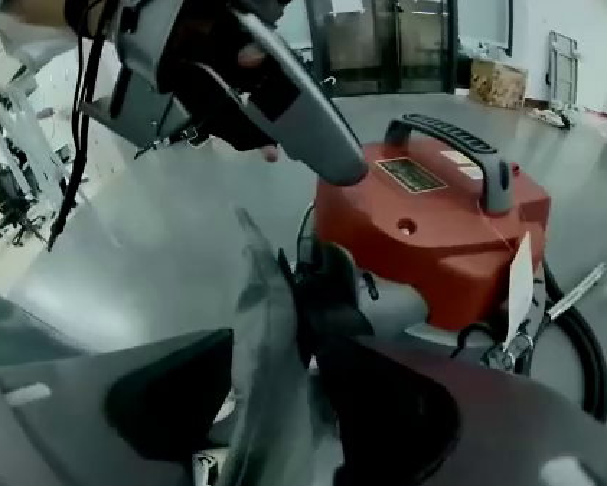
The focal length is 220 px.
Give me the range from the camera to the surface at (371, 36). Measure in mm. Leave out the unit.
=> 1715
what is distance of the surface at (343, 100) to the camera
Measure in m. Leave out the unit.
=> 2.113
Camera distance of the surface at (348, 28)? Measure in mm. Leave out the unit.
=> 1661
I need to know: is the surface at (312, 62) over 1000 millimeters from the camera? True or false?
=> true
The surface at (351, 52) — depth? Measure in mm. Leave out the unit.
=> 1860
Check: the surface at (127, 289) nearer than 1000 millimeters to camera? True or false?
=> true
